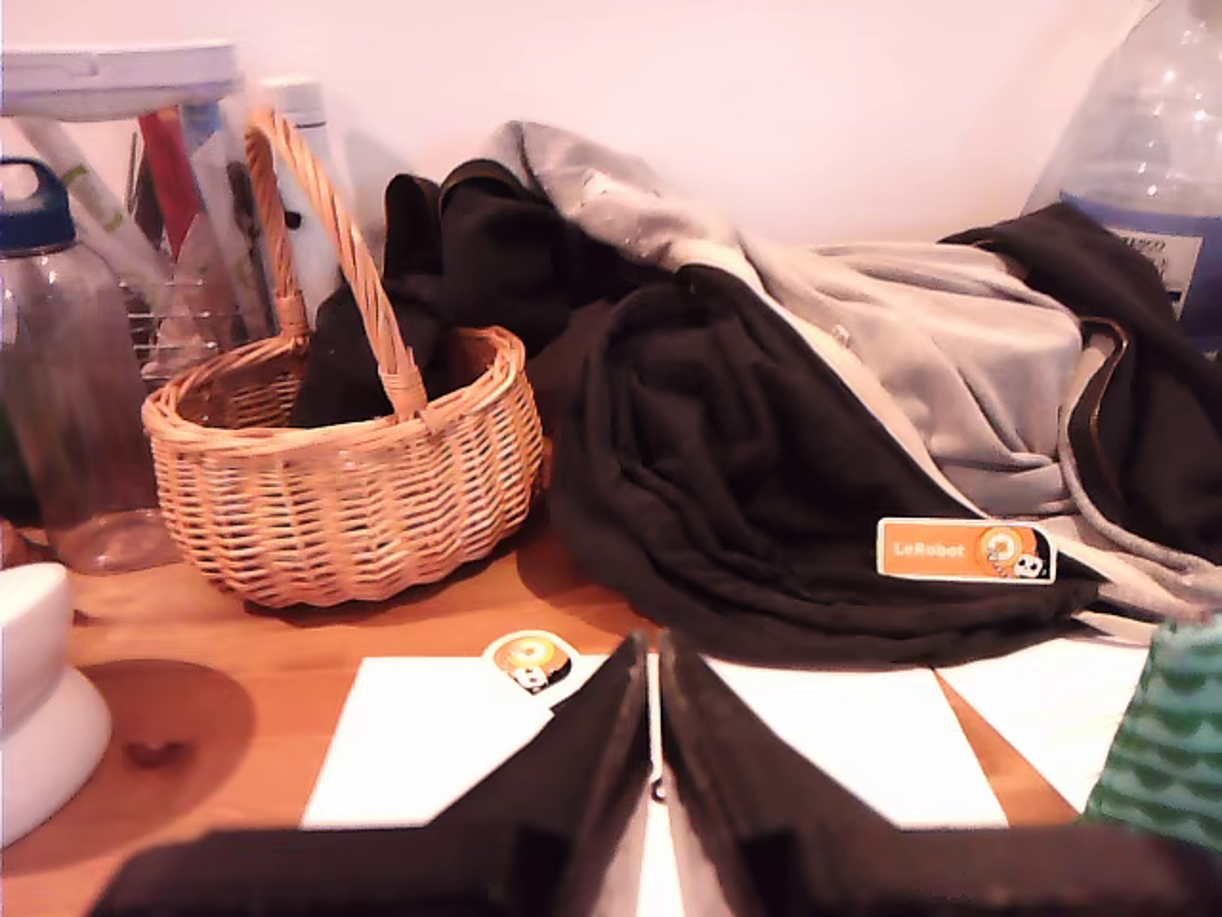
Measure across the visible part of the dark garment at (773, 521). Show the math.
Physical size ≈ 25.0 cm
Edge pixels: (585, 360), (938, 662)
Apparent size = √((938 − 585)² + (662 − 360)²) = 465 px
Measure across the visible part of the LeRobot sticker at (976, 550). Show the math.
Physical size ≈ 10.2 cm
Edge pixels: (876, 547), (1054, 553)
Apparent size = √((1054 − 876)² + (553 − 547)²) = 178 px
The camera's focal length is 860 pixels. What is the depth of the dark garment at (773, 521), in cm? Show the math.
Distance = focal length × physical size / apparent size = 860 × 25.0 / 465 = 46.2 cm
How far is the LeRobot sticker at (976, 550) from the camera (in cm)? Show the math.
Distance = focal length × physical size / apparent size = 860 × 10.2 / 178 = 49.3 cm
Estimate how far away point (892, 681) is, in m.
0.439
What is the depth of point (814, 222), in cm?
72.0
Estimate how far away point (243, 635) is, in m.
0.479
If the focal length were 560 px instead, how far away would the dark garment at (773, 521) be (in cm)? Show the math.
Distance = focal length × physical size / apparent size = 560 × 25.0 / 465 = 30.1 cm
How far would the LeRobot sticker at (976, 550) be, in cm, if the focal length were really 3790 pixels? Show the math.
Distance = focal length × physical size / apparent size = 3790 × 10.2 / 178 = 217.2 cm
